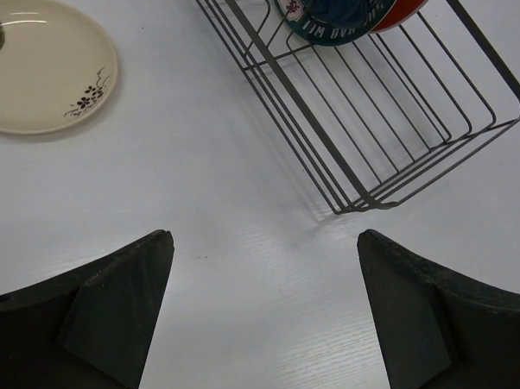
Say how far the tool tip is from the cream plate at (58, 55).
A. 56.7 inches
B. 27.0 inches
C. 6.1 inches
D. 12.9 inches
Answer: D
